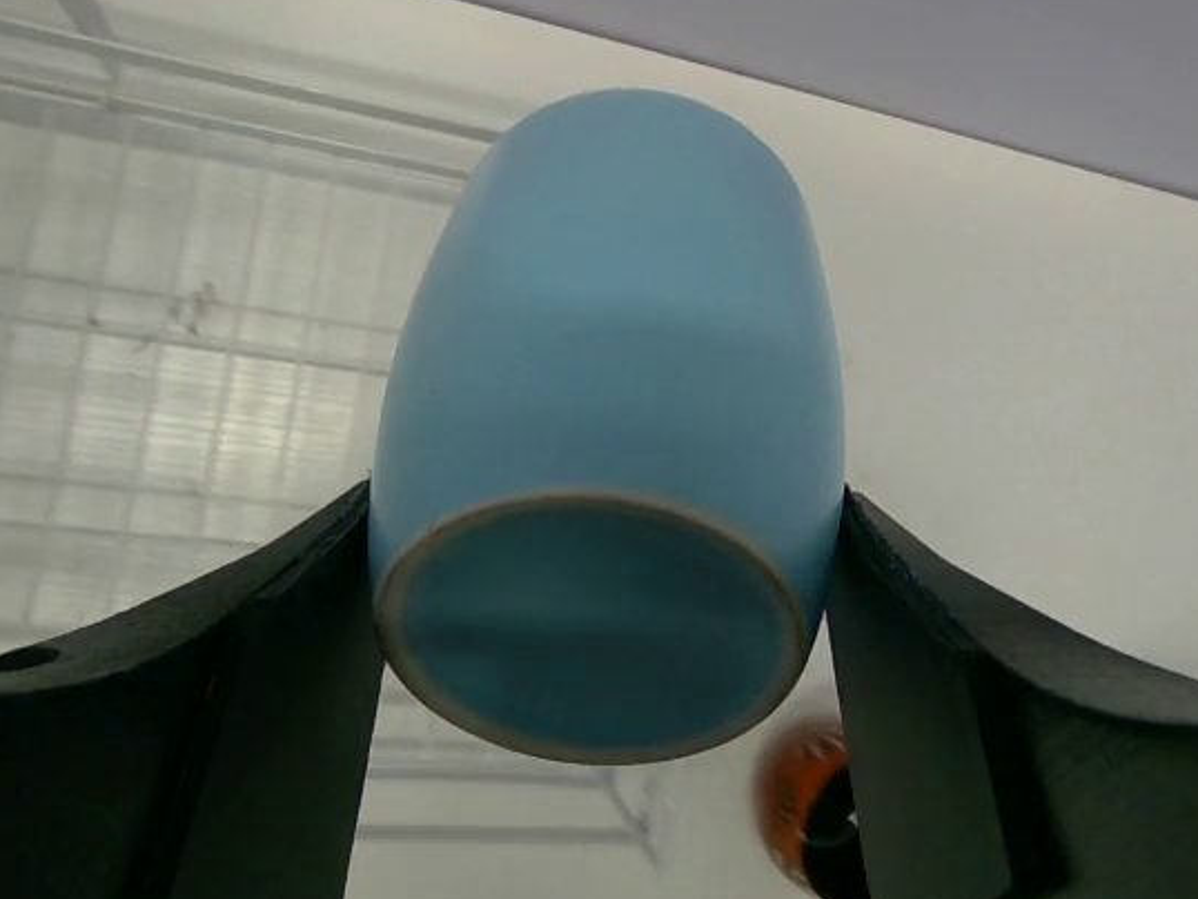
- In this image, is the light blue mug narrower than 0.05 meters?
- no
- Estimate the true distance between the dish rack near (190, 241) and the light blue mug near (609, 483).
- 0.359 meters
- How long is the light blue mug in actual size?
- 0.121 meters
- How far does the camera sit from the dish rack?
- 0.391 meters
